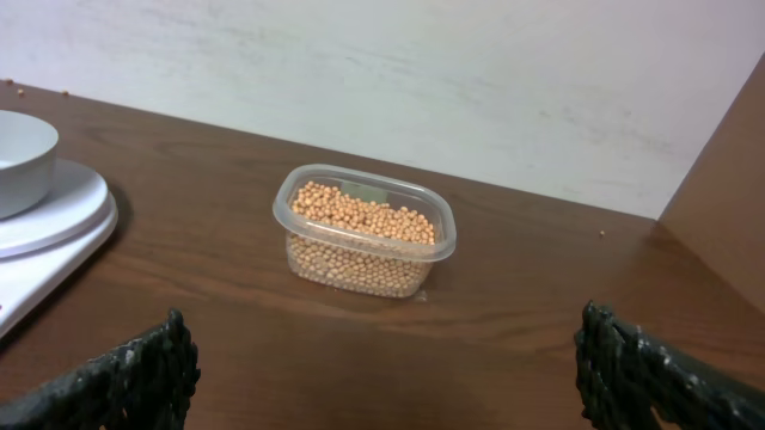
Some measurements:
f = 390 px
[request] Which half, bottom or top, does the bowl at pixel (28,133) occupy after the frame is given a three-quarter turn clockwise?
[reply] bottom
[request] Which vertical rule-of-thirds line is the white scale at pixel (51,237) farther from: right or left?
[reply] right
